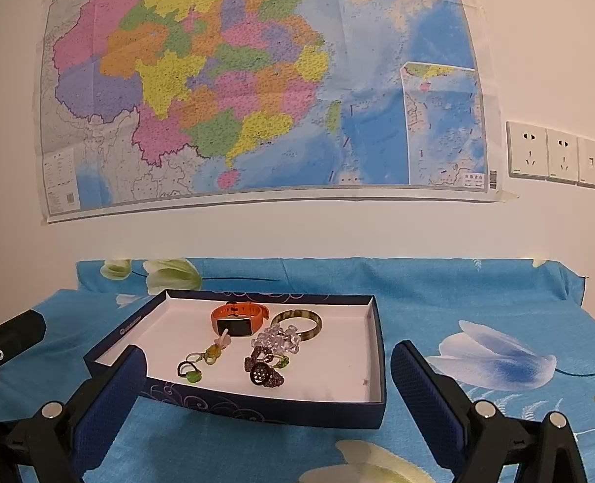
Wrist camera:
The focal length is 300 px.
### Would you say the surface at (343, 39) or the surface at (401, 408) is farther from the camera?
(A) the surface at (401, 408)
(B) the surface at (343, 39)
B

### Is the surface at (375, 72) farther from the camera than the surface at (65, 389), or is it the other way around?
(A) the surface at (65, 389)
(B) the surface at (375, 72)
B

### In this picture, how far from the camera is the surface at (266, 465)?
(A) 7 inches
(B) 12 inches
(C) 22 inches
A

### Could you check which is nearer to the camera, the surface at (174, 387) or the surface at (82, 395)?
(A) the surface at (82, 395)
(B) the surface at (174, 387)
A

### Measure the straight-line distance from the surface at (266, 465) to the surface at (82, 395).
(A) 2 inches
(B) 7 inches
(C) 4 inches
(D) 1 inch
B

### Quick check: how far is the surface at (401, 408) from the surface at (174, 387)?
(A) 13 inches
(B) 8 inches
B

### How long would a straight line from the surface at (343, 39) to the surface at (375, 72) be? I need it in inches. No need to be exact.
3 inches

